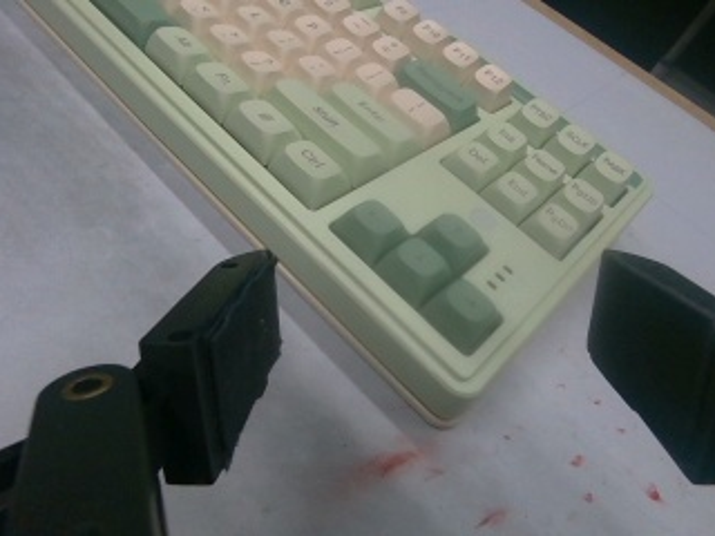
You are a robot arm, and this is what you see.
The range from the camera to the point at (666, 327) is 7.6 cm.
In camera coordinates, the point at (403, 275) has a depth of 14.1 cm.
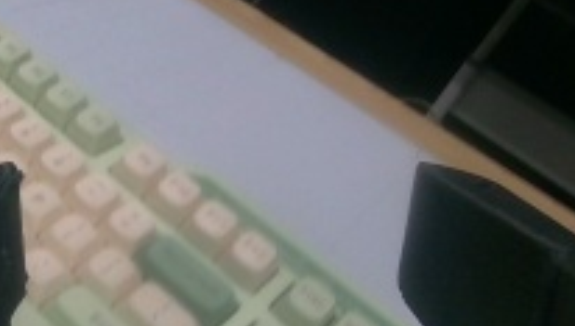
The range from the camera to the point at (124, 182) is 23.3 cm.
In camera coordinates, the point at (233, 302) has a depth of 20.9 cm.
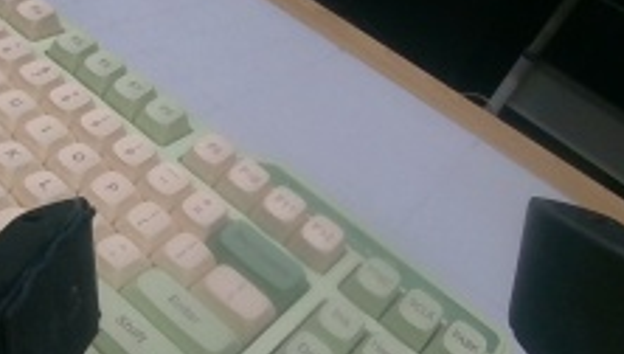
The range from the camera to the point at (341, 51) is 46.3 cm.
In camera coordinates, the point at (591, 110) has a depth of 160.1 cm.
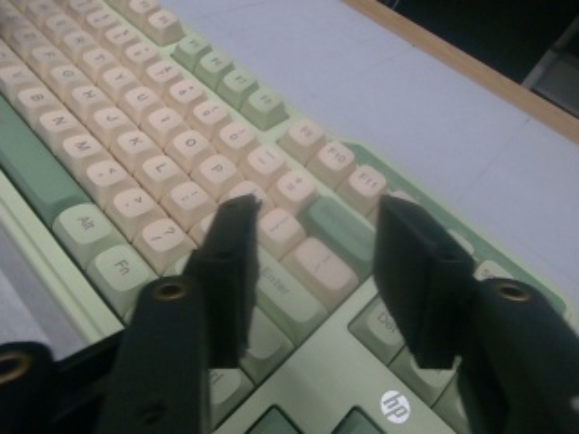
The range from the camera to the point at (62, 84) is 18.2 cm.
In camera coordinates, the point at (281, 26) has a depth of 33.2 cm.
